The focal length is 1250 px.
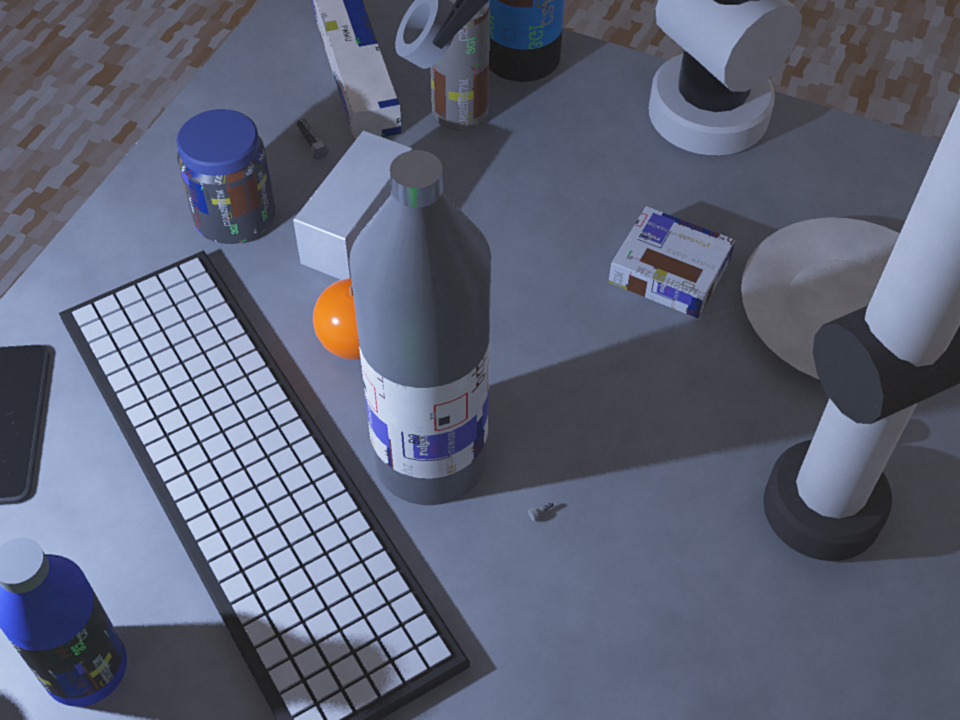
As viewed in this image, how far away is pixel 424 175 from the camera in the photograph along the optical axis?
711 mm

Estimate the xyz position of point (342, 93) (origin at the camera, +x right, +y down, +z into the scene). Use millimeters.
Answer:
(-129, -250, 1176)

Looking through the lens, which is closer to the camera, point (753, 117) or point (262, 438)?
point (262, 438)

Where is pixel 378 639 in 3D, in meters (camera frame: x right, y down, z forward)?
(-0.070, 0.192, 0.863)

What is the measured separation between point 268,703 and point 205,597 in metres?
0.100

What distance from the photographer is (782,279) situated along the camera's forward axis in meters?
1.062

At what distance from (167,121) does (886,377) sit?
730mm

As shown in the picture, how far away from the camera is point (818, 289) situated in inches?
41.73

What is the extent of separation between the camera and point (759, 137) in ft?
3.808

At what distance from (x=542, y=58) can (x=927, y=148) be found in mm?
369

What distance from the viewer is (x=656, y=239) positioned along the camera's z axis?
1.061 m

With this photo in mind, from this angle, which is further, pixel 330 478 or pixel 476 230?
pixel 330 478

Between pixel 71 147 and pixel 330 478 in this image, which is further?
pixel 71 147

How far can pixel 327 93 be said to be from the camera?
3.948ft

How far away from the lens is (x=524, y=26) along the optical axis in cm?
116.0

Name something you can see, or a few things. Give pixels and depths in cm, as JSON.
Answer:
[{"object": "jar", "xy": [225, 176], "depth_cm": 102.3}, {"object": "bolt", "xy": [312, 140], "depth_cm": 114.9}]

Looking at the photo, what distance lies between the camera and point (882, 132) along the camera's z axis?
1177 millimetres

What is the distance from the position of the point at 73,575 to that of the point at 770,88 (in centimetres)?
75.3
